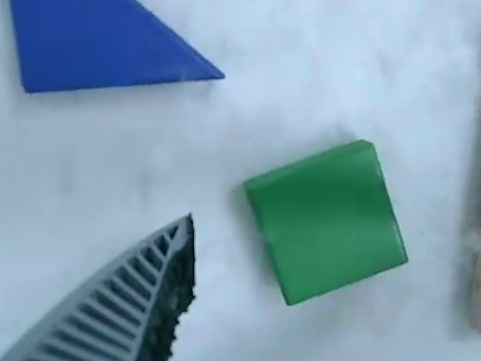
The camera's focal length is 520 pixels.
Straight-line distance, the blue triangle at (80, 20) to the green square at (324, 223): 8.0 cm.
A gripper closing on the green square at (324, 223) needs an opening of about 3.6 cm.
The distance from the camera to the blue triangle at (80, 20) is 12.6 cm.
